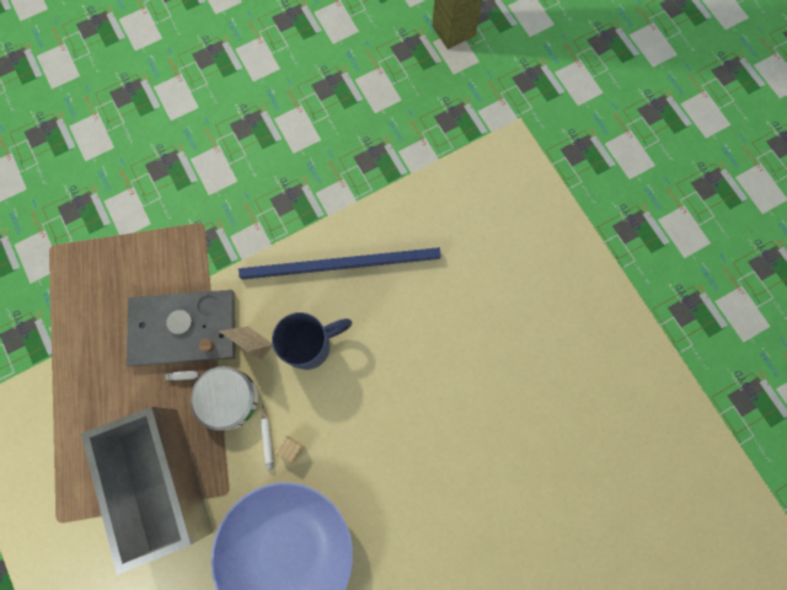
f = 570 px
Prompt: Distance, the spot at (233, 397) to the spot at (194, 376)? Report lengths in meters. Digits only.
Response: 0.07

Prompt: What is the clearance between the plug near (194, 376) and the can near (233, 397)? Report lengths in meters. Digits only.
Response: 0.01

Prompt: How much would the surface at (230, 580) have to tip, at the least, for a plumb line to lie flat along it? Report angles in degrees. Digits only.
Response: 41

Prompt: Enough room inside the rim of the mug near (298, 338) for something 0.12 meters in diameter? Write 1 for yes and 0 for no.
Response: 0

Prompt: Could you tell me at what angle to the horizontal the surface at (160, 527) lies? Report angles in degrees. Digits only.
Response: 0

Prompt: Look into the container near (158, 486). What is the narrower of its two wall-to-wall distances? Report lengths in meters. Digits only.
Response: 0.07

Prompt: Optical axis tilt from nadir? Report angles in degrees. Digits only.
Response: 13

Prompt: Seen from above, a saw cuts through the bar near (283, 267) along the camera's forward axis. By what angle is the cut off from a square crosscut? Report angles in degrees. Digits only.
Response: 6

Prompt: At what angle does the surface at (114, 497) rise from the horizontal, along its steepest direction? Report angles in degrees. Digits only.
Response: 90

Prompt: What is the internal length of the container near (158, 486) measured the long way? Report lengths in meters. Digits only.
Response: 0.16

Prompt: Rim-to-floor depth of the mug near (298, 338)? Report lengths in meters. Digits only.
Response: 0.07

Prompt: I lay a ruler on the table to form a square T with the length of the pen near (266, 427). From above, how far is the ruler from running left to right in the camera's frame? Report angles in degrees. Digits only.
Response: 9

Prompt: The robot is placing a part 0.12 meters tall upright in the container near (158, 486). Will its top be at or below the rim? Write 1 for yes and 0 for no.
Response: 0

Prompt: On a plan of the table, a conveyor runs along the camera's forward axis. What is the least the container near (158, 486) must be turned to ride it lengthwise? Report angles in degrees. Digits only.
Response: 21

